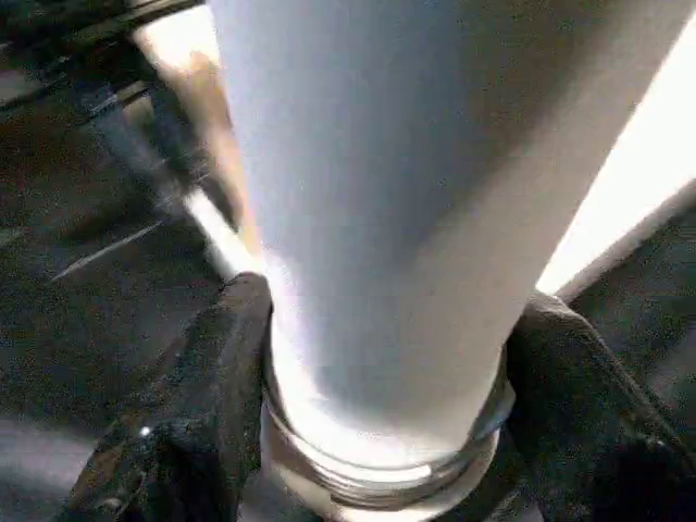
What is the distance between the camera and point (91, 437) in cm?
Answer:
The depth is 13.4 centimeters.
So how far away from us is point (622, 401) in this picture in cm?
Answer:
About 6.4 centimeters from the camera.
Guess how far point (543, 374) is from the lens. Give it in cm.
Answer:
Roughly 7.7 centimeters.
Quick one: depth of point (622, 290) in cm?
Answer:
16.5 centimeters from the camera.
